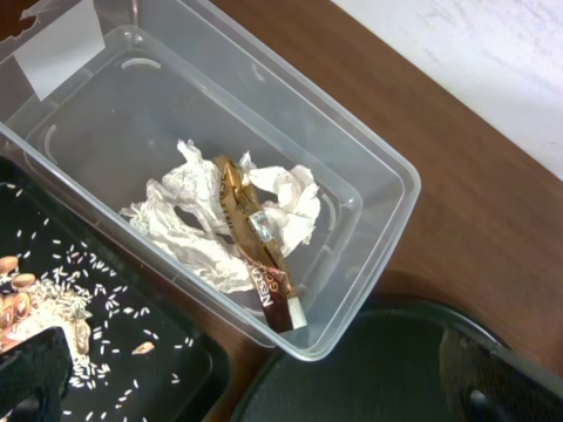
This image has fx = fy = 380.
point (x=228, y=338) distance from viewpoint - 34 cm
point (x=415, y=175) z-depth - 32 cm
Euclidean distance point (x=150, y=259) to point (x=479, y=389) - 30 cm
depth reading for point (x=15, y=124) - 32 cm
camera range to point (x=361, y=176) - 38 cm
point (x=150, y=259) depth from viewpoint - 33 cm
